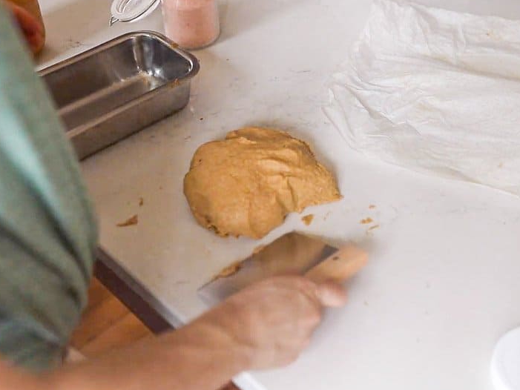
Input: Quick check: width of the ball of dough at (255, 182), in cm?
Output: Approximately 15.6cm.
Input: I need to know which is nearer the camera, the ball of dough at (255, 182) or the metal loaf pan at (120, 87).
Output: The ball of dough.
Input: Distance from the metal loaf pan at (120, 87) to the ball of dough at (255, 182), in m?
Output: The distance is about 0.290m.
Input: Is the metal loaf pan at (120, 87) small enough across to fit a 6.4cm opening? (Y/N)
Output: N
